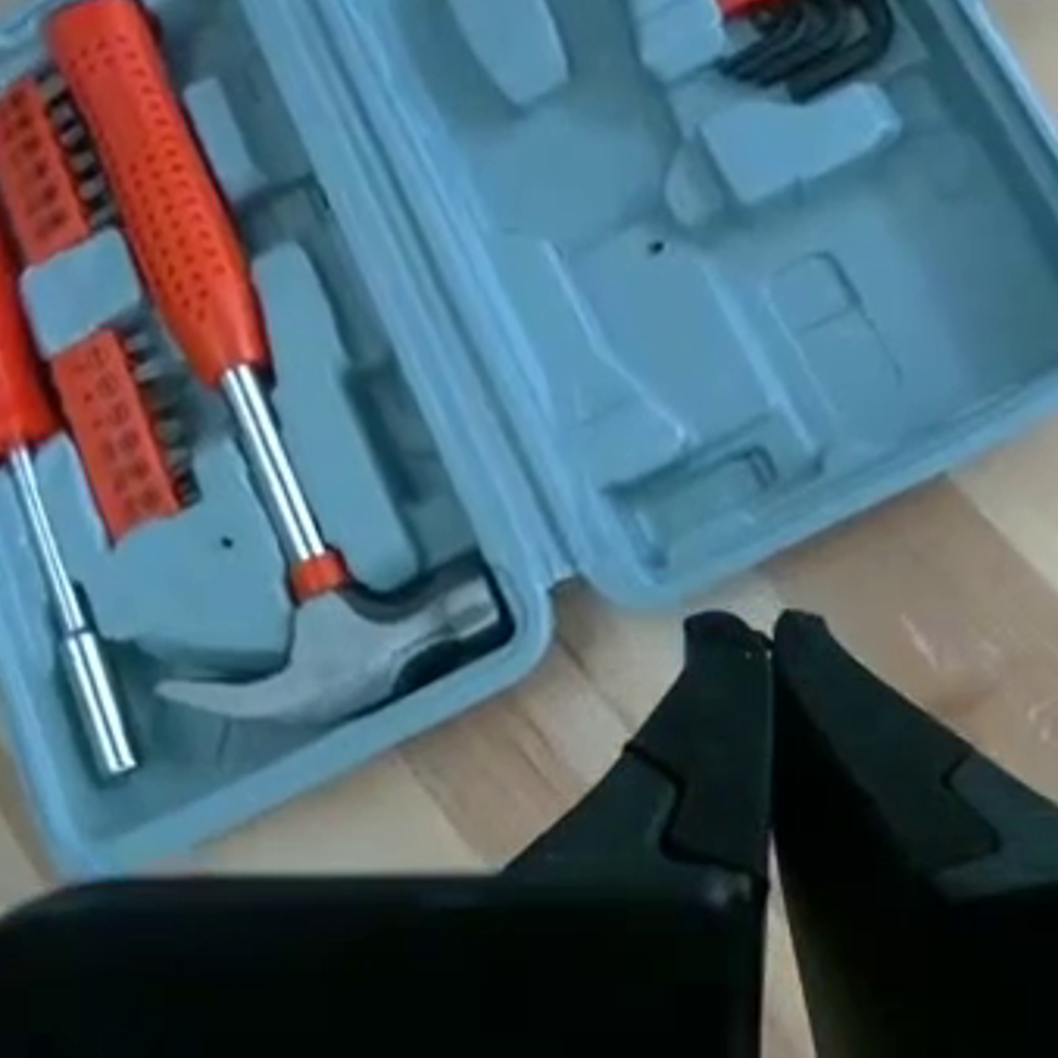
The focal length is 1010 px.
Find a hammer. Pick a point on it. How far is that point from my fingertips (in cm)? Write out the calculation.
Where the fingertips would meet: at (774, 670), depth ≈ 10.9 cm
Hammer: at (369, 635), depth ≈ 20.9 cm
Forward = object depth − fingertip depth = 20.9 − 10.9 = 10.0 cm
Right of the fingertips ≈ -7.4 cm
Down from the fingertips ≈ 1.0 cm
Straight-line distance = √(forward² + right² + down²) = √(10.0² + (-7.4)² + 1.0²) = 12.5 cm
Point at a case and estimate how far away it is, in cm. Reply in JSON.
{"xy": [672, 304], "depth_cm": 22.2}
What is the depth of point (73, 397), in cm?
23.4
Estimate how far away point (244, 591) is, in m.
0.217
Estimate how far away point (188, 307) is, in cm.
22.6
